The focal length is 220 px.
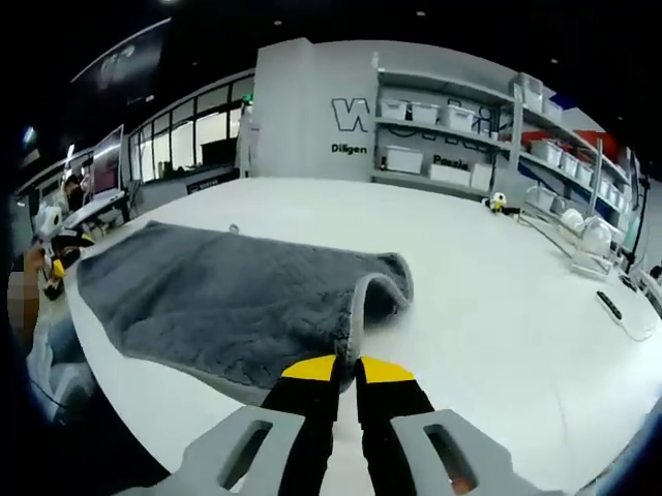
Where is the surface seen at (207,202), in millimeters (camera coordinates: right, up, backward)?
(-523, 213, -703)

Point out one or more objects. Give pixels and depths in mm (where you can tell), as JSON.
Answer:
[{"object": "towel", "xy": [233, 305], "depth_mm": 237}, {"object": "wire rack", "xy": [579, 243]}]

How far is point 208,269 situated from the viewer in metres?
0.297

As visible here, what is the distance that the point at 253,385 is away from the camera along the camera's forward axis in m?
0.151

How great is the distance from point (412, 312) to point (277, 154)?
2940mm

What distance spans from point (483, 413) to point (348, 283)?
224 millimetres

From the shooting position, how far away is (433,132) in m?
2.186

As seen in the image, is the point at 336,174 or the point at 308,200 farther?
the point at 336,174

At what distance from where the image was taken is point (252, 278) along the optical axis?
285 millimetres

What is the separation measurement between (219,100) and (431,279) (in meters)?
4.725

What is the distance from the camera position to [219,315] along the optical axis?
0.216 metres

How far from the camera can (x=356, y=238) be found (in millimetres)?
437

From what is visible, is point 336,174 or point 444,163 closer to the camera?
point 444,163

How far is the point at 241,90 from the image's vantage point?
276.2 centimetres

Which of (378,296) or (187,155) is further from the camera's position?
(187,155)

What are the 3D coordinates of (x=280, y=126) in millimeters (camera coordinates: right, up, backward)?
(-831, 1734, -2437)

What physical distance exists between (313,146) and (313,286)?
2.759 meters

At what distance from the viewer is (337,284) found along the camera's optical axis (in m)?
0.281
